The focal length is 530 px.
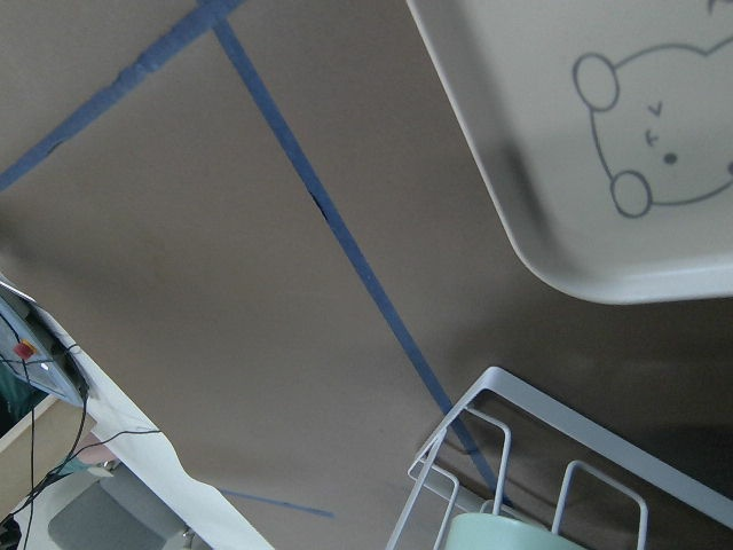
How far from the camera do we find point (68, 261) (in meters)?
0.444

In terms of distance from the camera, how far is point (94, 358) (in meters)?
0.545

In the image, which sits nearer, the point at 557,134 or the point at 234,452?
the point at 557,134

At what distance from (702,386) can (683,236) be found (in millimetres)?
75

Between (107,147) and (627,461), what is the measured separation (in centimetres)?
33.8

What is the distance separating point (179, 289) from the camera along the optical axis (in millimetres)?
383

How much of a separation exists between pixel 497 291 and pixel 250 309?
17.6 centimetres

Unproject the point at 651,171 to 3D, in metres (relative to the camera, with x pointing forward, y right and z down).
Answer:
(0.180, 0.096, -0.036)

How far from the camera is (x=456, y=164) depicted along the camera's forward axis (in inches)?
8.55

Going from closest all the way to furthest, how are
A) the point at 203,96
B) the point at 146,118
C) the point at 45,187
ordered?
the point at 203,96, the point at 146,118, the point at 45,187

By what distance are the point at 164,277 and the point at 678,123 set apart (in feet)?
1.081

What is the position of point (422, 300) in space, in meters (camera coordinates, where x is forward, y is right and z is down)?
(0.273, 0.028, 0.012)

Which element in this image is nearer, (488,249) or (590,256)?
(590,256)

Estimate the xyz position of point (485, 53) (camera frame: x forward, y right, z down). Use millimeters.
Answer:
(183, 40, -77)

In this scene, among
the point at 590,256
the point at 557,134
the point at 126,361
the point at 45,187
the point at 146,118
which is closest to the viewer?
the point at 557,134

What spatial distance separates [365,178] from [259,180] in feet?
0.216

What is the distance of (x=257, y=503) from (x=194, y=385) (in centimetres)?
18.3

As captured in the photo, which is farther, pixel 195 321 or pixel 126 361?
pixel 126 361

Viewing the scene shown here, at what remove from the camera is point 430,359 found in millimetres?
296

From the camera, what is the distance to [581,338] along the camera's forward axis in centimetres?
23.8

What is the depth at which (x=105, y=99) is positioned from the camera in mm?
300

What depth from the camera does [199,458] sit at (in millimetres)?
574

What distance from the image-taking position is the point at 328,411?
0.383 metres
